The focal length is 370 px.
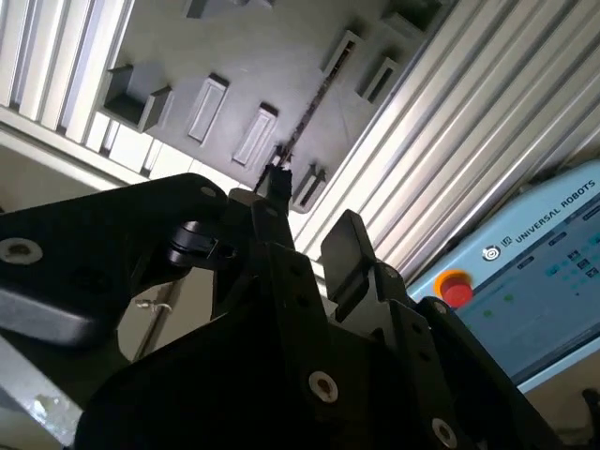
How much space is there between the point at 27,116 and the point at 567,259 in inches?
20.85

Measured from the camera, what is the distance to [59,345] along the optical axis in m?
0.062

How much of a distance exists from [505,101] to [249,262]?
1.042 feet

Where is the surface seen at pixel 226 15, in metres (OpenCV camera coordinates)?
(-0.056, -0.161, 0.284)

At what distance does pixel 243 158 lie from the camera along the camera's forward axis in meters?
0.334

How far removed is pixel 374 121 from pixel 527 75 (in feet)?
0.434

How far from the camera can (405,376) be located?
75 mm

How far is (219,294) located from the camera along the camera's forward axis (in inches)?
4.08

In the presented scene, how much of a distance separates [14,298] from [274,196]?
0.082 metres

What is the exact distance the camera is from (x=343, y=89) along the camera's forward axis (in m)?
0.310

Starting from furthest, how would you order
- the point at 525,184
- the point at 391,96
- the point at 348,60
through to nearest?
1. the point at 525,184
2. the point at 391,96
3. the point at 348,60

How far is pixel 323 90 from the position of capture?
12.21 inches

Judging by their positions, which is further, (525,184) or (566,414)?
(566,414)

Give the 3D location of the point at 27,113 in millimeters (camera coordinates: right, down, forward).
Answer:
(-241, -98, 326)

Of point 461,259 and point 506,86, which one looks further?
point 461,259

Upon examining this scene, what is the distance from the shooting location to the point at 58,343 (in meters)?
0.062

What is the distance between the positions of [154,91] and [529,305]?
1.407 ft

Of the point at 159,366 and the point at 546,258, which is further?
the point at 546,258

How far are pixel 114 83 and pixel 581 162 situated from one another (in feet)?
1.373

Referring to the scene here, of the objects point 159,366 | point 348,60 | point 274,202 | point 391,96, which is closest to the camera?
point 159,366

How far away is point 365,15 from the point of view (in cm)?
28.5

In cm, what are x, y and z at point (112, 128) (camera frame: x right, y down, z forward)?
(-17.0, -8.7, 33.4)

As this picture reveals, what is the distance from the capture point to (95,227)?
7.7cm
